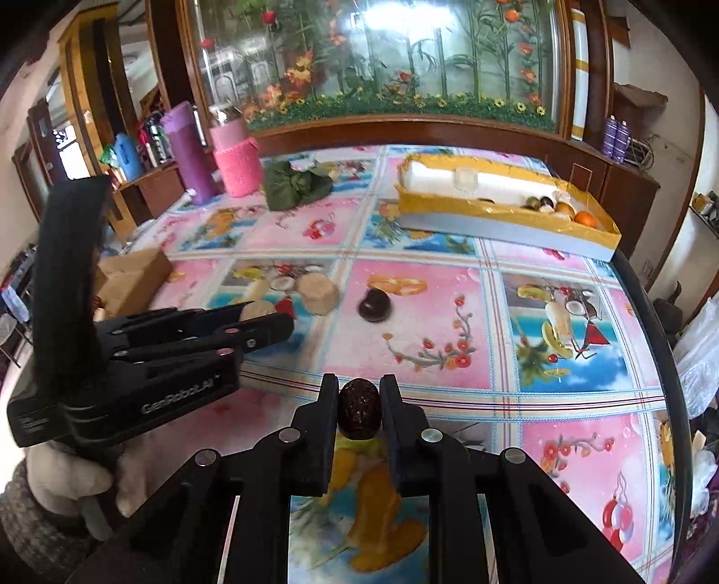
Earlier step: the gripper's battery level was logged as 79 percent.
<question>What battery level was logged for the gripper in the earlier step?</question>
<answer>The gripper's battery level was logged as 79 percent.</answer>
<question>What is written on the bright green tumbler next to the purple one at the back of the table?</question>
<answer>The tumbler next to the purple one is pink, not bright green, and no writing can be made out on it.</answer>
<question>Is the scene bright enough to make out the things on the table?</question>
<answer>Yes, the scene is well lit and the things on the table are easy to make out.</answer>
<question>Range to the wrinkled dark date near 360,413 (millimetres)? Answer in JSON.</question>
<answer>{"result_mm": 109}</answer>
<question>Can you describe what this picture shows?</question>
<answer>A black gripper holds a small dark wrinkled item above a table with a colourful patterned cover, with another gripper at the left and a leafy green item, tumblers and a yellow-edged box further back.</answer>
<question>From where this photo was taken, how far away is the spot at 564,314 (millimetres)? Answer in JSON.</question>
<answer>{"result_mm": 200}</answer>
